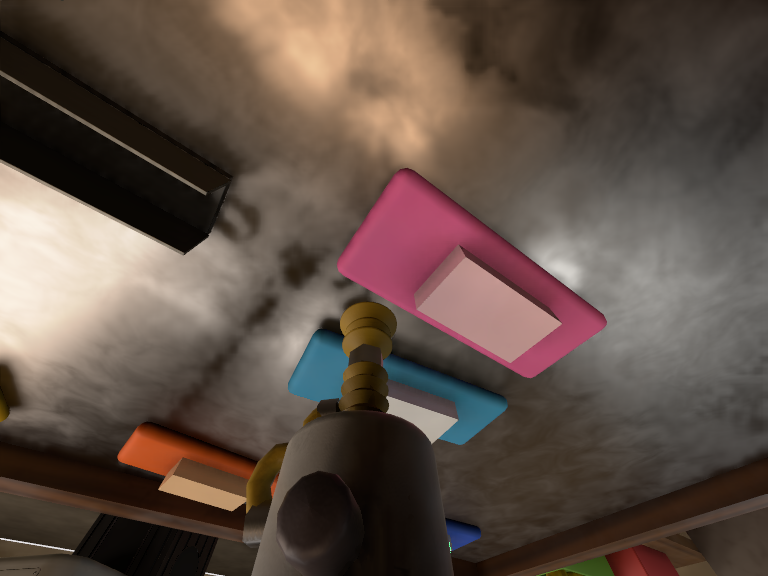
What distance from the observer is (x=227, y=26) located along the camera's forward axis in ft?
0.592

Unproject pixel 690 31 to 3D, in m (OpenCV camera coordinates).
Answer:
(0.199, -0.166, 0.183)

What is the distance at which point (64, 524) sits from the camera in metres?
2.674

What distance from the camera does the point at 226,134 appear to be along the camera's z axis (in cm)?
21.3

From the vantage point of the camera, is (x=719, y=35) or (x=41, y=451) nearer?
(x=719, y=35)

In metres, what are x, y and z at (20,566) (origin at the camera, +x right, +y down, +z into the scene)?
(-0.738, 0.565, 0.572)

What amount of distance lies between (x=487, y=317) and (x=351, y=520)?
229 millimetres

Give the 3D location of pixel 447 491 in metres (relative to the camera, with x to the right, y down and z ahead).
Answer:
(0.120, 0.386, 0.534)

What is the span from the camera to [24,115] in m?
0.199

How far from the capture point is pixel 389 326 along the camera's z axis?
0.120m

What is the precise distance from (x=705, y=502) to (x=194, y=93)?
92.6cm

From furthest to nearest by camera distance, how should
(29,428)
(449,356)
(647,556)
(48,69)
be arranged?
(647,556), (29,428), (449,356), (48,69)

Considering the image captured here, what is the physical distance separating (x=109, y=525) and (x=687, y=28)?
4.846 ft

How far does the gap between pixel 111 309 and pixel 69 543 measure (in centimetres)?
479.1

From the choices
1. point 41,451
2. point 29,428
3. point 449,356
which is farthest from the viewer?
point 41,451

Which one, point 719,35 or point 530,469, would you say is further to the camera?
point 530,469

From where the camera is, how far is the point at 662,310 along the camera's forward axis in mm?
305

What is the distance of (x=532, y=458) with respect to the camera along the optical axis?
470 mm

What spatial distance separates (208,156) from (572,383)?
18.53 inches

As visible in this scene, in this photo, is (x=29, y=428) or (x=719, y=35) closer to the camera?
(x=719, y=35)

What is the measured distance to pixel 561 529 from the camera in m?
0.638

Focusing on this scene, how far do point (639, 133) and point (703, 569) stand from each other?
3.140 m

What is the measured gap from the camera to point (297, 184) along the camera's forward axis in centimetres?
23.3
